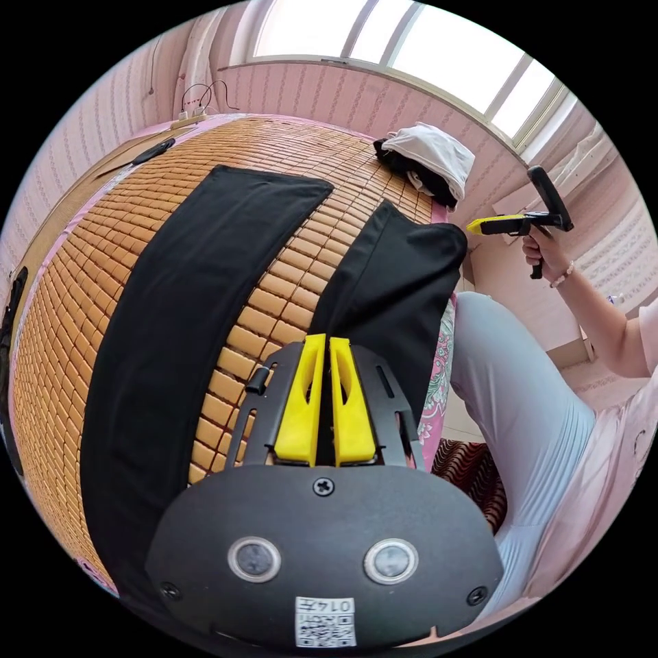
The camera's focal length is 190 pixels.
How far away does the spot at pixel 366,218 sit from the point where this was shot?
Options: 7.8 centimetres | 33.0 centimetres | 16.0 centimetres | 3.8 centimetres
33.0 centimetres

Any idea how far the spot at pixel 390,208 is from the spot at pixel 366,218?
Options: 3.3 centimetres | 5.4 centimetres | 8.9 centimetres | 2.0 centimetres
8.9 centimetres

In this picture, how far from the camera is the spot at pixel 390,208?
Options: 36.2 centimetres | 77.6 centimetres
36.2 centimetres

